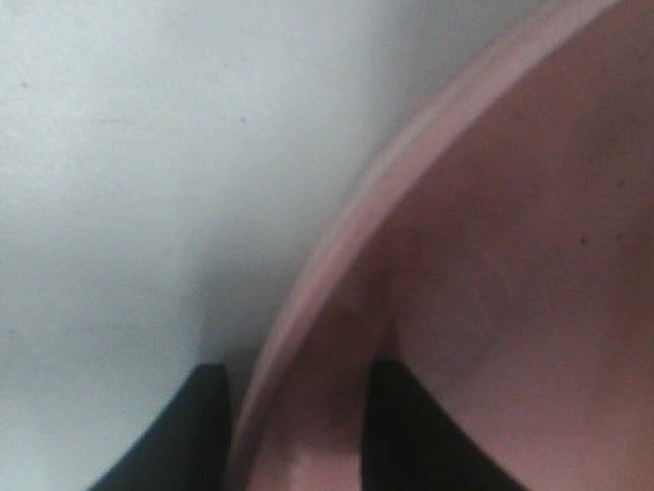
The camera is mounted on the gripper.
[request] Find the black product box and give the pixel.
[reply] Black product box not visible.
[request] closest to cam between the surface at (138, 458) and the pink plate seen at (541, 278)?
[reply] The surface at (138, 458).
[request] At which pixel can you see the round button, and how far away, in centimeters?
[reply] Not in frame.
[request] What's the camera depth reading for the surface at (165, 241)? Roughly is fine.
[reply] 11 cm.
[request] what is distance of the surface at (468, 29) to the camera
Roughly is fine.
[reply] 11 cm.
